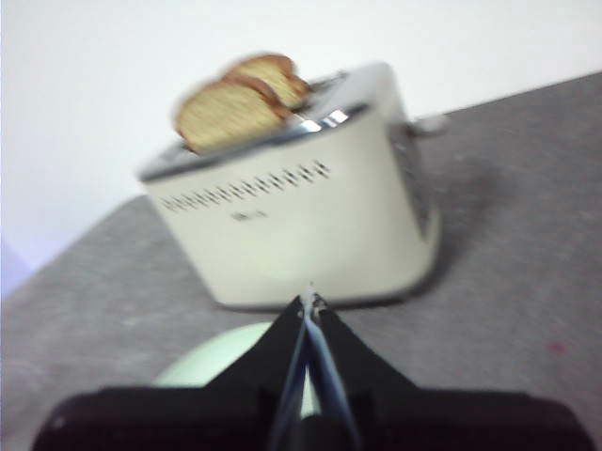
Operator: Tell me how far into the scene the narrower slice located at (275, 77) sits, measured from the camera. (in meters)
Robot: around 0.382 meters
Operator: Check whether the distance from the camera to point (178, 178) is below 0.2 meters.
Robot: no
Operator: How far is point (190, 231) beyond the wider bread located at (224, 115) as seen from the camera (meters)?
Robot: around 0.052 meters
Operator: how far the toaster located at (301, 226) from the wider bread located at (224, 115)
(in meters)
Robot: around 0.111 meters
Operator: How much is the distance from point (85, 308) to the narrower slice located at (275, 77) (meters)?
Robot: around 0.464 meters
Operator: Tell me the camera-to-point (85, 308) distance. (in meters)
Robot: around 0.627 meters
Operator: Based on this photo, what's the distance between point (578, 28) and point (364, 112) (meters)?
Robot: around 0.506 meters
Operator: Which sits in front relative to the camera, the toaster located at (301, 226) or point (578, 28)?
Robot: the toaster located at (301, 226)
